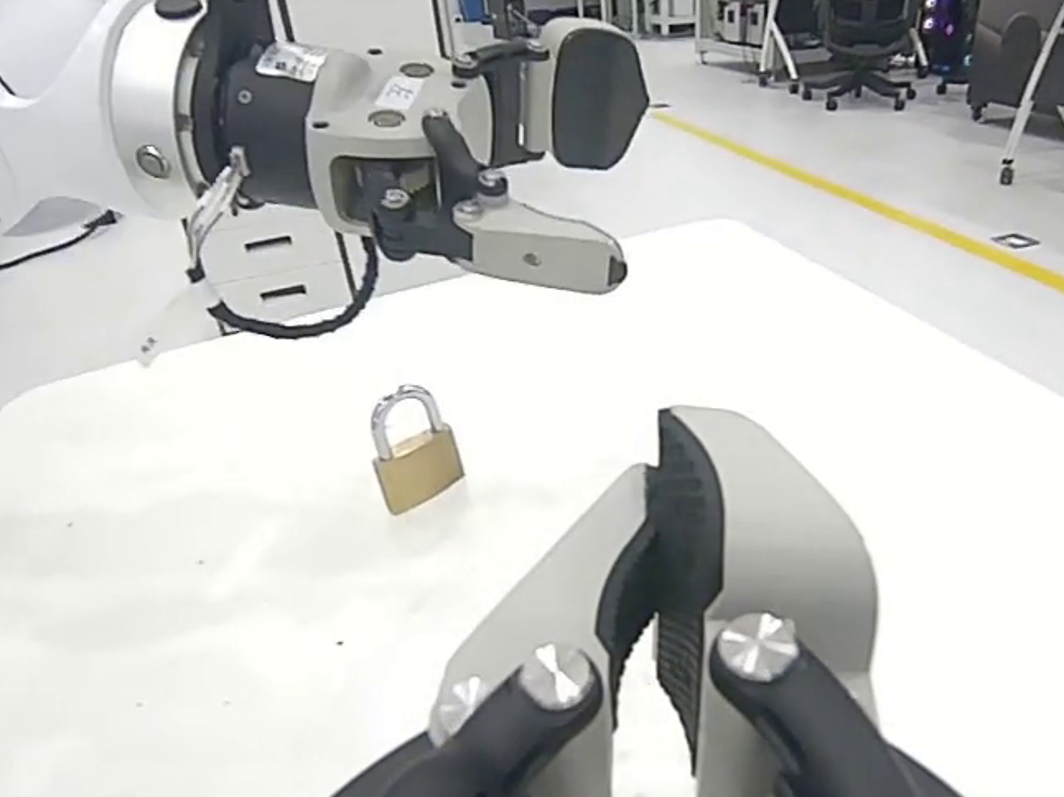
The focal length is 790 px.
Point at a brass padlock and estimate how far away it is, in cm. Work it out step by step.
Location: (420, 466)
Edges: (376, 459), (452, 433)
Apparent size = sqrt((452 - 376)^2 + (459 - 433)^2) = 80 px
Real size ≈ 4.1 cm
Depth = focal length * real size / apparent size = 790 * 4.1 / 80 = 40.5 cm
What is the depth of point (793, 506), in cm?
10.3
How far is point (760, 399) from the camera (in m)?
0.458
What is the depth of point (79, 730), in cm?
30.6
